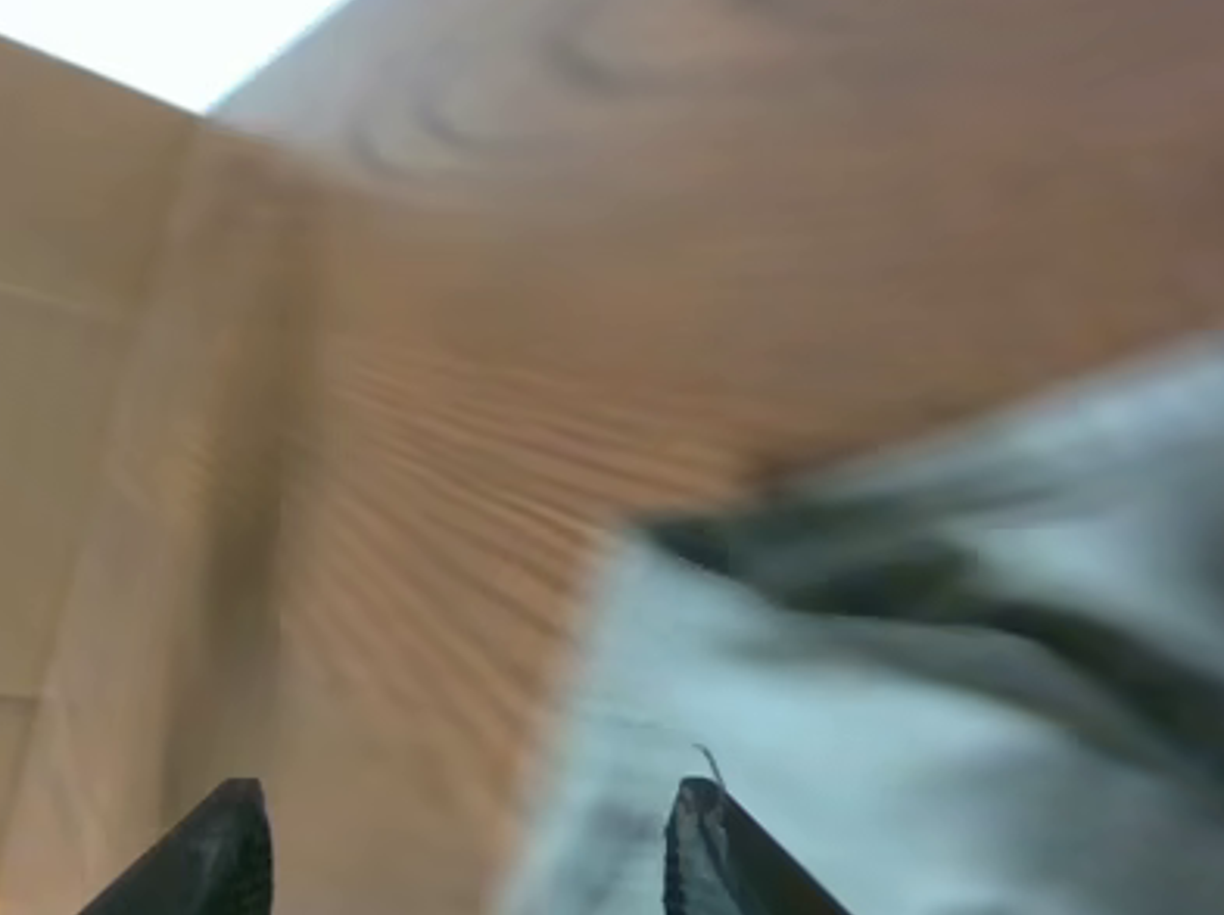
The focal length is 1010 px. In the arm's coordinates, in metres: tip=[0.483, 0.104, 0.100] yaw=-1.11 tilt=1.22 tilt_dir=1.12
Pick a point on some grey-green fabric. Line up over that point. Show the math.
Grey-green fabric: at (1057, 661)
Spot straight below the gripper: (1103, 884)
Error right in the picture ≈ 0.001 m
Error up in the picture ≈ 0.033 m
Picture right, in the arm's axes = (cos(yaw), sin(yaw)) = (cos(-1.11), sin(-1.11)) = (0.445, -0.896)
Picture up, in the arm's axes = (-sin(yaw), cos(yaw)) = (0.896, 0.445)
Move = error right × picture right + error up × picture up = 0.001 × (0.445, -0.896) + 0.033 × (0.896, 0.445) = (0.030, 0.014) m
New position = tip + move = (0.483, 0.104) + (0.030, 0.014) = (0.513, 0.118) m
Distance to move = √(0.030² + 0.014²) = 0.033 m
Already lined up (within 0.02 m)? 0.033 ≥ 0.02, so no
